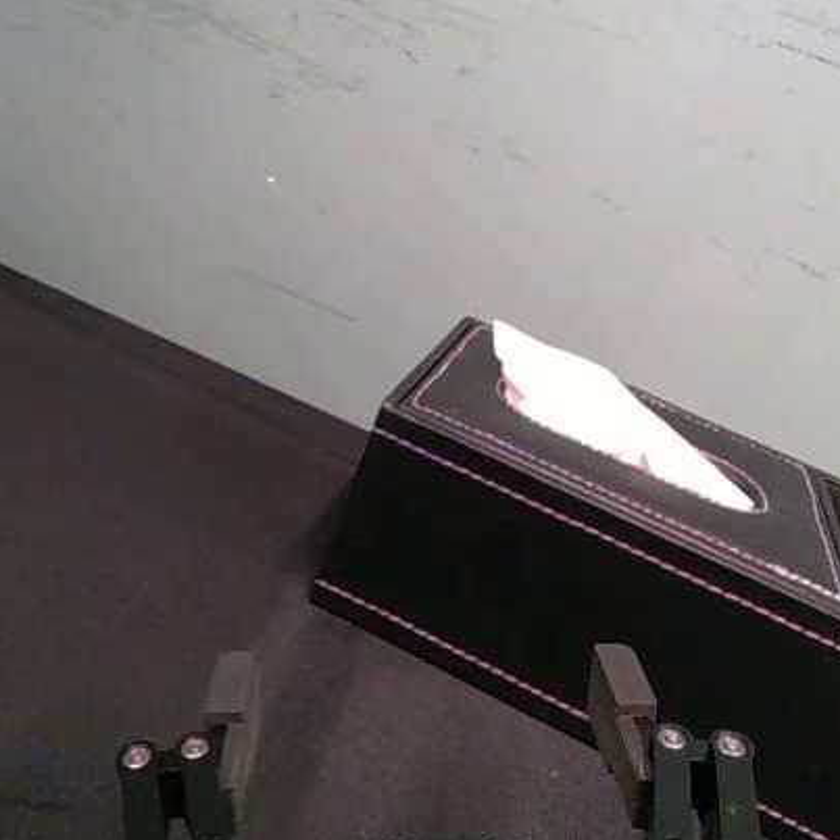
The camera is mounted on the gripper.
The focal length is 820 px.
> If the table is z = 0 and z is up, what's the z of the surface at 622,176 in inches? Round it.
6in
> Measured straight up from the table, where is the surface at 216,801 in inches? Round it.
4in
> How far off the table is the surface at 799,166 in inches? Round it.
8in
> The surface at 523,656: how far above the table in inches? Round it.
1in
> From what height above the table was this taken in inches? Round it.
9in
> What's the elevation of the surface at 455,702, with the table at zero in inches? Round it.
0in
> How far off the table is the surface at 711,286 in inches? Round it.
4in
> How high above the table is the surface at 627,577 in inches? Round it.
3in
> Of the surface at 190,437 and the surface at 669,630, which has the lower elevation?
the surface at 190,437
